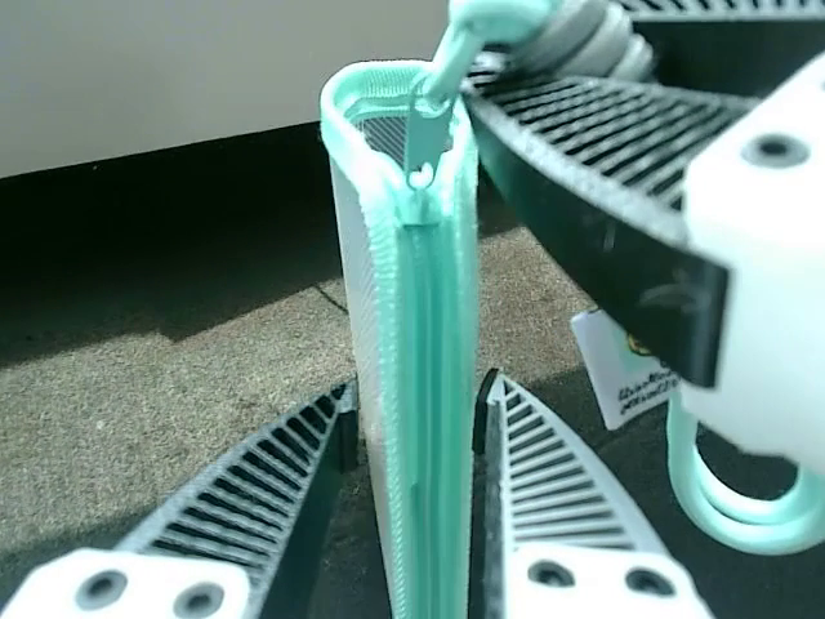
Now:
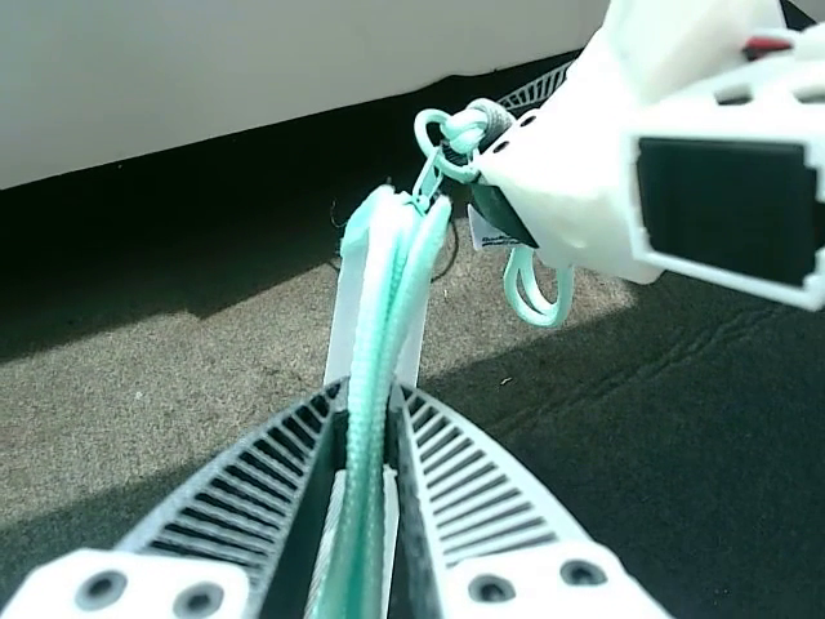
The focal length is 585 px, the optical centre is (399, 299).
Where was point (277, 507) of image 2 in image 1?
on the gripper
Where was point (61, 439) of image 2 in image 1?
[11, 470]
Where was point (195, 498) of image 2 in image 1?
on the gripper
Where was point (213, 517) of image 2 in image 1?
on the gripper
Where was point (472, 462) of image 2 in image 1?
on the gripper
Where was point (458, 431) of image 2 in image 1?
on the gripper
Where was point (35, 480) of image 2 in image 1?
out of view
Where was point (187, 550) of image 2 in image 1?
on the gripper
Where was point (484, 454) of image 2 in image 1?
on the gripper
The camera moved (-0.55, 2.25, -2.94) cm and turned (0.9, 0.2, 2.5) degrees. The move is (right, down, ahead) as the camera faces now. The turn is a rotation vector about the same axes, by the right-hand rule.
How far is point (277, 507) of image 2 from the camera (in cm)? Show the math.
In image 1: it moves with the camera, so can't triangulate
Depth ~ 9.4 cm
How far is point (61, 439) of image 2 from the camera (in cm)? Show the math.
In image 1: (11, 470)
Lens distortion: small
Corrected for the turn = (11, 470) rotated by (-0.9, -0.2, -2.5) degrees = (14, 497)
Disparity in y = 497 - 439 = 58 px
Pixels from centre = 497 - 299 = 198 px
Depth = (focal length * move down - pixels from centre * move ahead) / disparity = (585 * 2.25 - 198 * (-2.94)) / 58 = (1316.25 - (-582.12)) / 58 = 1898.37 / 58 = 32.7 cm
